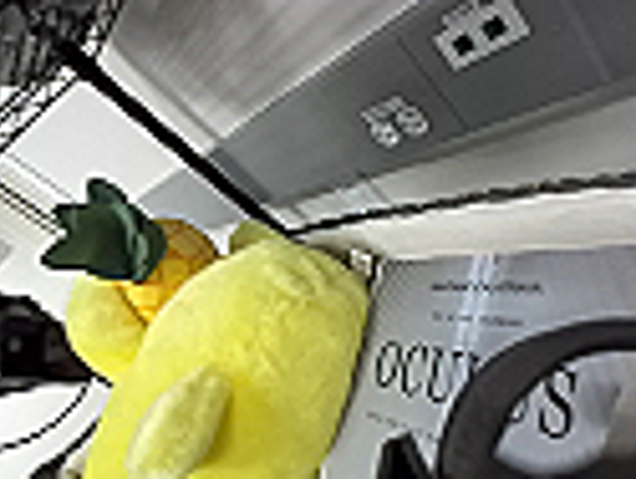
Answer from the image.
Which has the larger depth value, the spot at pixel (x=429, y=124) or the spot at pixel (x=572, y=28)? The spot at pixel (x=429, y=124)
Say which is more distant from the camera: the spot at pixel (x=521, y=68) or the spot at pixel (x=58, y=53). The spot at pixel (x=58, y=53)
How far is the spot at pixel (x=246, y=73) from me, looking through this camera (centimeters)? About 57.9cm
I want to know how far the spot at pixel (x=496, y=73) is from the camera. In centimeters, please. About 34.7cm
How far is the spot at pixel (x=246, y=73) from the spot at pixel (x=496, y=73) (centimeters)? About 33.8cm
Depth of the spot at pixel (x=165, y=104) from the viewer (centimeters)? About 73.7cm
